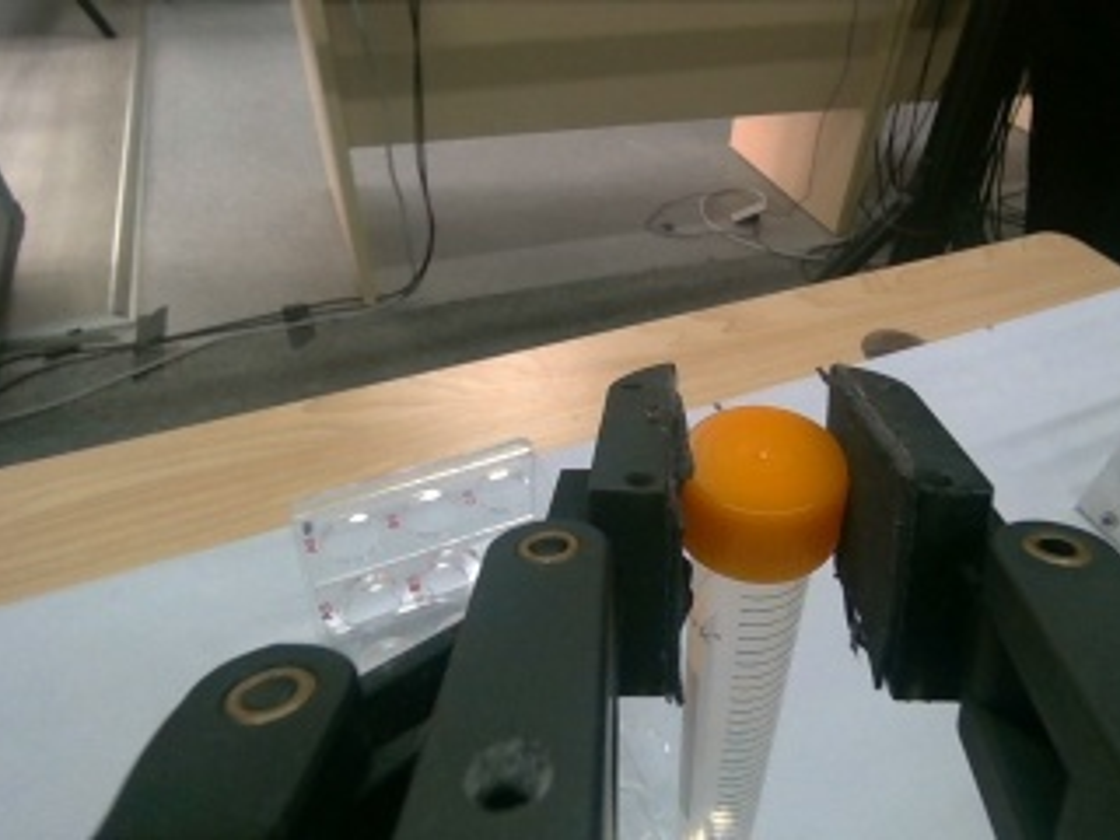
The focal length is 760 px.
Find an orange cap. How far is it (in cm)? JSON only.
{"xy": [764, 488], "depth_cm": 9.3}
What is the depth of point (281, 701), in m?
0.057
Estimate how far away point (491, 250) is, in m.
1.766
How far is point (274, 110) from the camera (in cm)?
224.5
